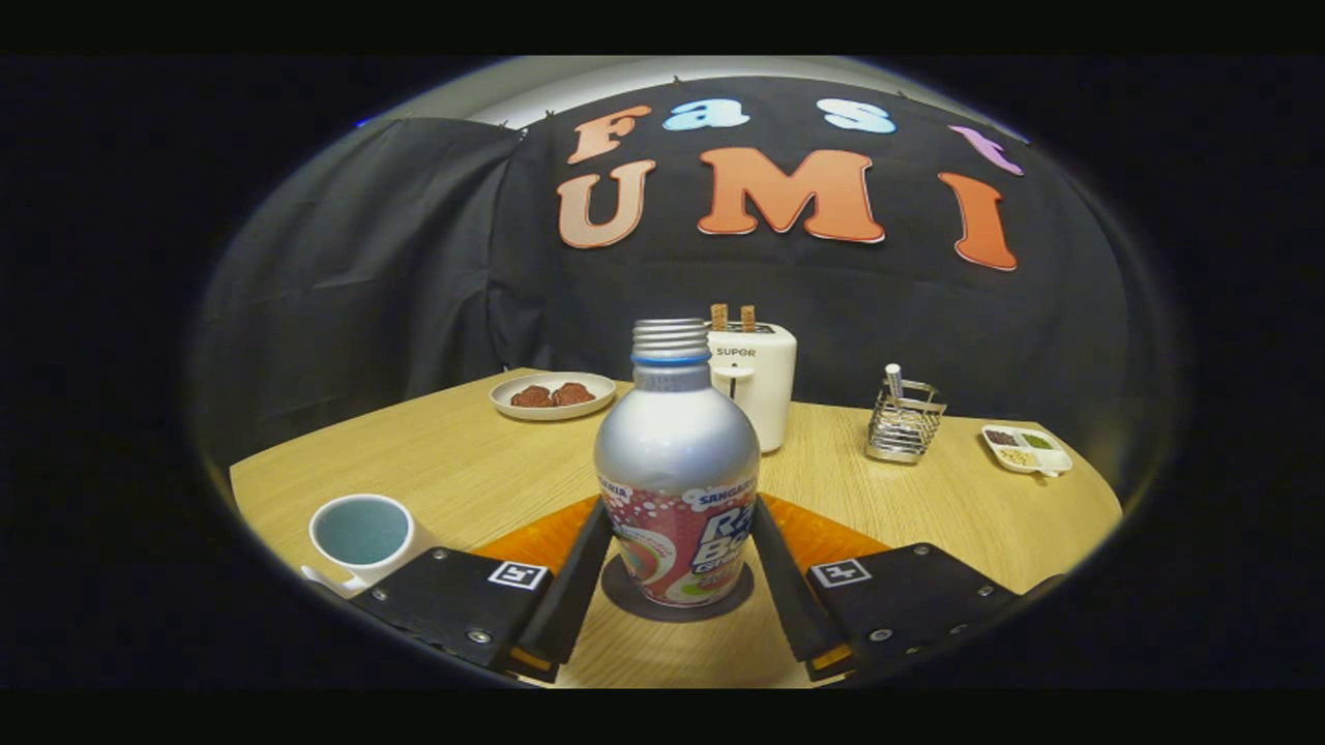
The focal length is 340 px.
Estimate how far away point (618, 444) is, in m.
0.11
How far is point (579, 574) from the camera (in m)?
0.09
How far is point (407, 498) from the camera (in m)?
0.26
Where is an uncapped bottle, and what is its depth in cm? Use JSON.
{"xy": [677, 471], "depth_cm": 10.2}
